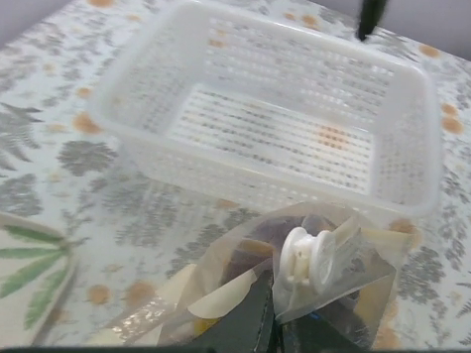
What would the white perforated basket measure tip to tip?
Answer: Roughly 0.350 m at its longest.
how far away is the leaf-print tray from the camera in this shot
Answer: Around 0.361 m.
Depth estimate for the white perforated basket, please.
Answer: Its depth is about 0.543 m.
